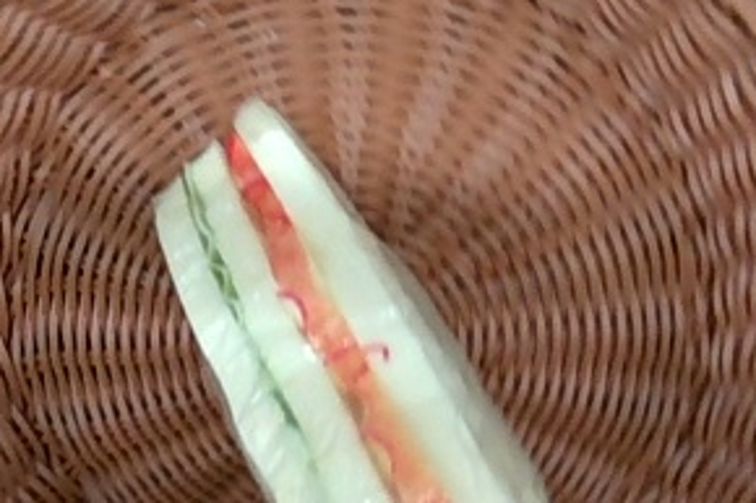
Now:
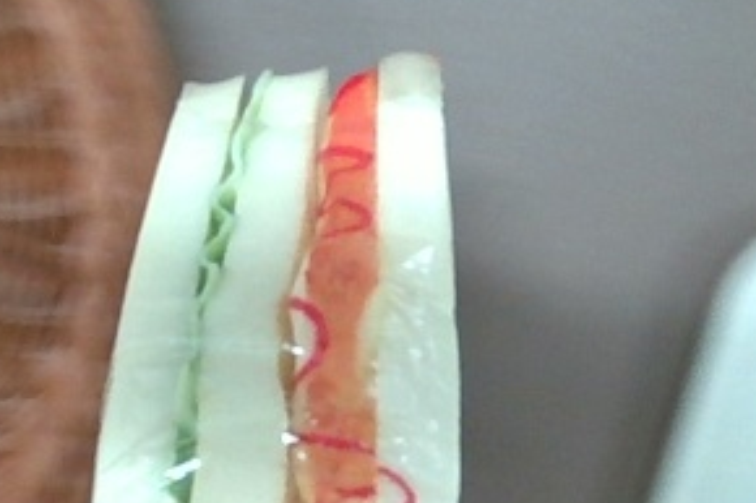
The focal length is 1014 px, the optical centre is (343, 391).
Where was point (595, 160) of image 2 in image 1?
out of view
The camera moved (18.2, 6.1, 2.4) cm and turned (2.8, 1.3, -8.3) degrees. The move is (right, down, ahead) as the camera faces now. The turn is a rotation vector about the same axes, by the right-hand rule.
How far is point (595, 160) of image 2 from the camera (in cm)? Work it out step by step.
Match in image 1: out of view, so can't triangulate
Depth by eye ≈ 29.1 cm
